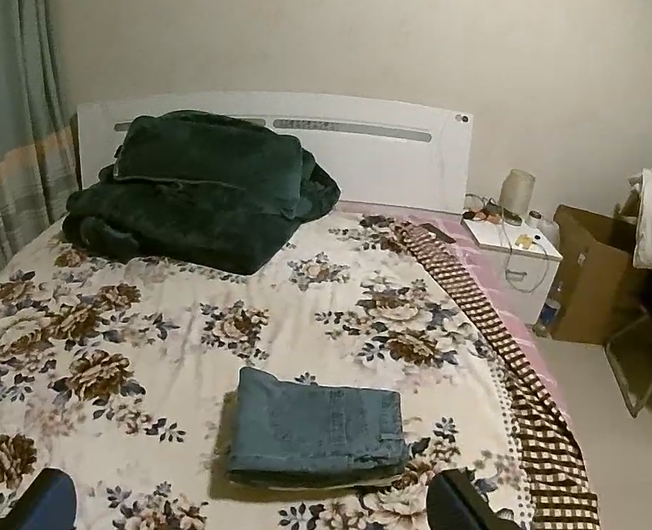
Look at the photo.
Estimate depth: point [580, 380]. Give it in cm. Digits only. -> 174.6
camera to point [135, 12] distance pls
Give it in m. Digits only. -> 1.484
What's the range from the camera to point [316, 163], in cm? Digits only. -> 176.3
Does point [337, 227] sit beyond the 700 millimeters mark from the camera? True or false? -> True
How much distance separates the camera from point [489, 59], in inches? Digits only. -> 65.9
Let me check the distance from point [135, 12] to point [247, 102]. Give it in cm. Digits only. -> 62.8
